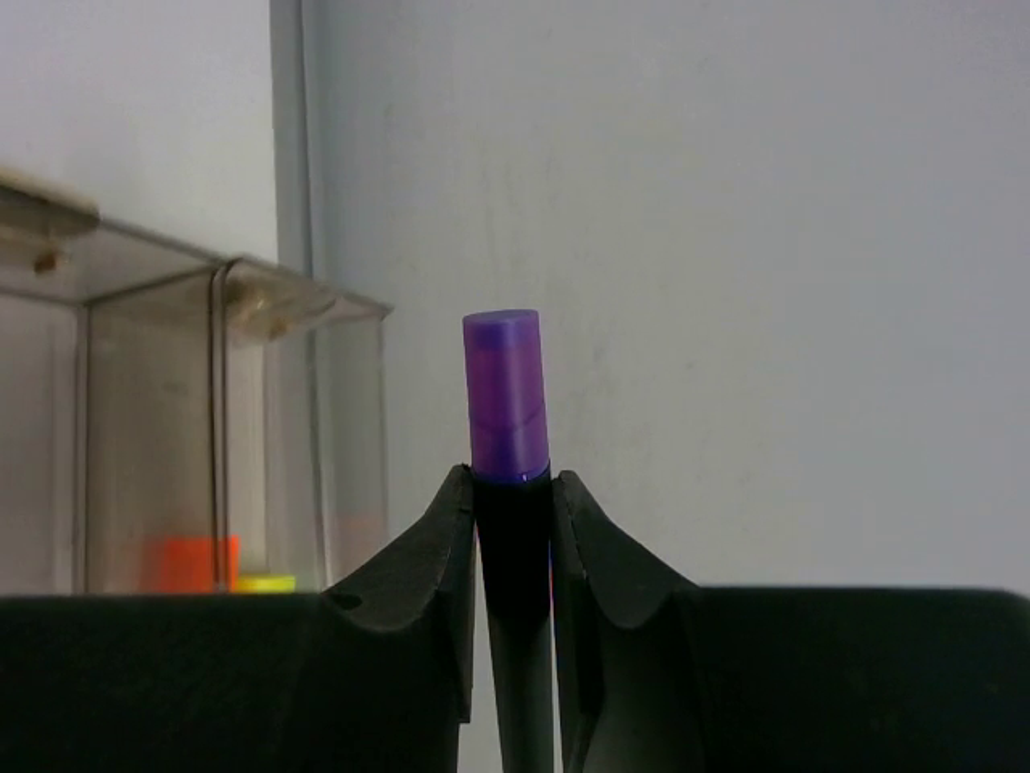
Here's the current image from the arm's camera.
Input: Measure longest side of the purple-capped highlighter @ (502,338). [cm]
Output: 3.2
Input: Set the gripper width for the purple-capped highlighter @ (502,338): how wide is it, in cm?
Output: 1.4
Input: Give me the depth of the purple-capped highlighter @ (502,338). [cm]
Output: 11.6
